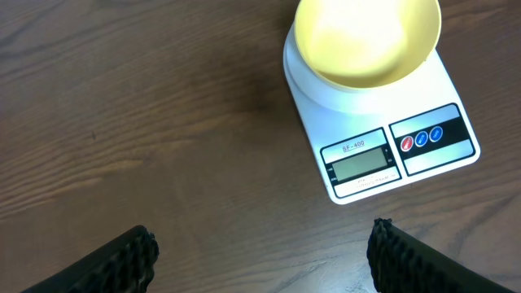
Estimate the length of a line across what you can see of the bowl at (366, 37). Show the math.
Real span ≈ 11.0 cm
Opposite edges: (297, 44), (435, 44)
Span in pixels = 435 − 297 = 138 px
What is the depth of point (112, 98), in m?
0.351
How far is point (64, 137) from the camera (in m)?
0.356
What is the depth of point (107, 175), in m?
0.336
